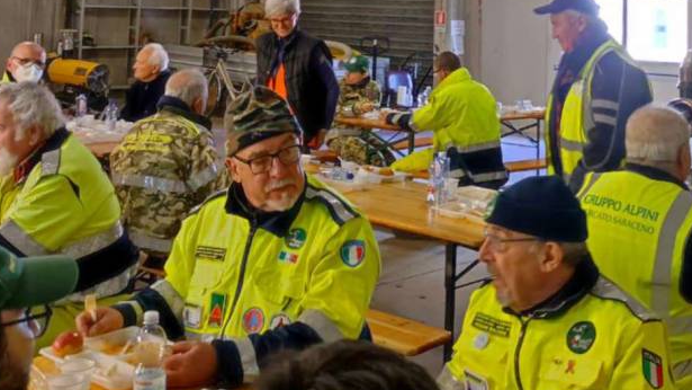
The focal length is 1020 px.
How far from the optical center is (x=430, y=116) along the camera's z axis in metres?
6.72

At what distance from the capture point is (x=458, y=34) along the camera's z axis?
13566 mm

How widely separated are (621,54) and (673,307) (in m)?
2.11

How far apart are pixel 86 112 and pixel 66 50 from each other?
6232 millimetres

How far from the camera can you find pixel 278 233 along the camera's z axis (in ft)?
9.46

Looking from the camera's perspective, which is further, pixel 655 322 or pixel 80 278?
pixel 80 278

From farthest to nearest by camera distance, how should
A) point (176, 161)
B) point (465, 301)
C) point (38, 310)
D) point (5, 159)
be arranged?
point (465, 301), point (176, 161), point (5, 159), point (38, 310)

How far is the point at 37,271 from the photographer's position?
1.72m

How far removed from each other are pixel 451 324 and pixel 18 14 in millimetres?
11382

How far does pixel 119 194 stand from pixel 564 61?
2348 mm

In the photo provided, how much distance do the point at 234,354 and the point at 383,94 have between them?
323 inches

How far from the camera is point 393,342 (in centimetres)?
380

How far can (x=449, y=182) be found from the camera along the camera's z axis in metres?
5.14

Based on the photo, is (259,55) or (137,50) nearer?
(259,55)

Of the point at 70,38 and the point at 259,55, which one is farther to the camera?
the point at 70,38

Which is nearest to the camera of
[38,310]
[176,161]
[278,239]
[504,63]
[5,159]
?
[38,310]

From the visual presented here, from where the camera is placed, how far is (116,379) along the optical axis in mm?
2534

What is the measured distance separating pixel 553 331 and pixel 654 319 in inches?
9.4

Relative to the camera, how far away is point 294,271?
2849mm

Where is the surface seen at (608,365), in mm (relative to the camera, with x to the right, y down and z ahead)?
(604, 393, 2348)

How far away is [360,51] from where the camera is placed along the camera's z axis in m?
14.2

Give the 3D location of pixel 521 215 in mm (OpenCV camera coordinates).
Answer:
(429, 51, 2492)

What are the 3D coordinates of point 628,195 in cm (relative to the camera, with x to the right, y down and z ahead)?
(91, 0, 328)
